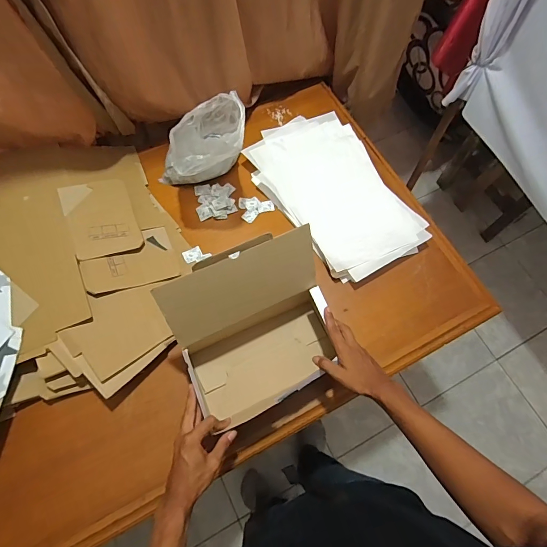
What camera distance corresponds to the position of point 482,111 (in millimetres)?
972

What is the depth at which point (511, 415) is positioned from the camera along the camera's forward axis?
1.39 meters

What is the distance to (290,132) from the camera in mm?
930

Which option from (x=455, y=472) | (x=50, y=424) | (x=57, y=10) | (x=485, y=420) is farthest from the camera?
(x=485, y=420)

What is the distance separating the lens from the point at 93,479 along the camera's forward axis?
2.124 ft

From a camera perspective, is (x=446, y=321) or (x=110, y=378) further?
(x=446, y=321)

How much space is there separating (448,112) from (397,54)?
0.27 m

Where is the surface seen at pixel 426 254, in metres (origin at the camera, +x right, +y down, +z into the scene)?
(0.352, -0.043, 0.819)

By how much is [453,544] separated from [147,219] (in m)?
0.75

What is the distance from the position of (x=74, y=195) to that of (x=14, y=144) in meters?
0.18

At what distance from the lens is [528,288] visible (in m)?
1.67

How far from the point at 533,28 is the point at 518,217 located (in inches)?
36.34

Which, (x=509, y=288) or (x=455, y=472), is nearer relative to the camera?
(x=455, y=472)

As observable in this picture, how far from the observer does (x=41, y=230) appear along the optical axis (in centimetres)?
71.8

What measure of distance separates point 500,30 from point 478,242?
108.2 centimetres

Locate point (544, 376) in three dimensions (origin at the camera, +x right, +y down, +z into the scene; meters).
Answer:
(1.105, 0.421, 1.458)

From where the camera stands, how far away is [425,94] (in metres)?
1.75

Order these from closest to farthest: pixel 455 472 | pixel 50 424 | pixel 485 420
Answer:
pixel 455 472 → pixel 50 424 → pixel 485 420

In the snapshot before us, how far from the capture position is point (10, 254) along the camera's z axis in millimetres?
699

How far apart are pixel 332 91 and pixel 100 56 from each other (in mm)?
621

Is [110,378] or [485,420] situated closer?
[110,378]

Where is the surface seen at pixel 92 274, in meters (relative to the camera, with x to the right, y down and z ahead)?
(-0.361, 0.002, 0.713)

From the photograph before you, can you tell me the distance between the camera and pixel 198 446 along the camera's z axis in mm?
528
